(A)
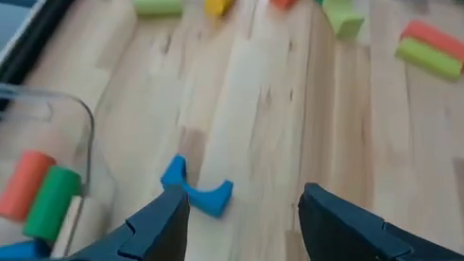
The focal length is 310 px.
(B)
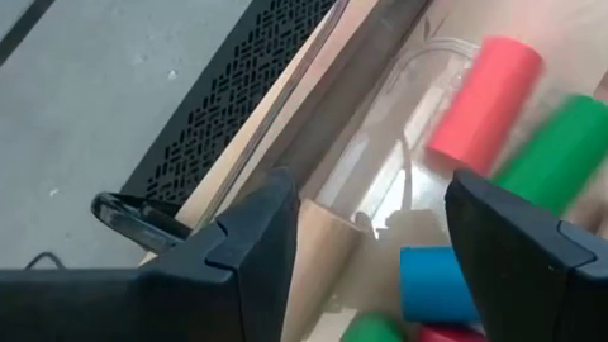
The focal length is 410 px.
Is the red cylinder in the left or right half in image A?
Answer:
left
